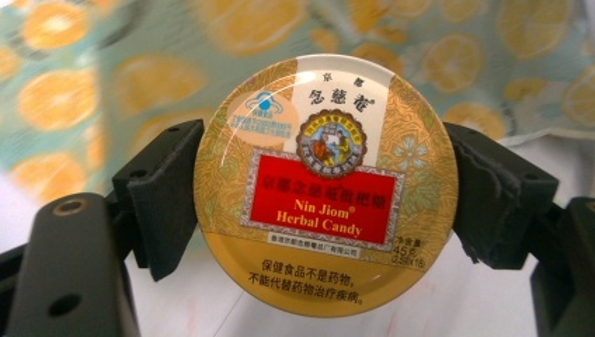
width across the tin (mm):
63
the tin distance from lens (mm):
72
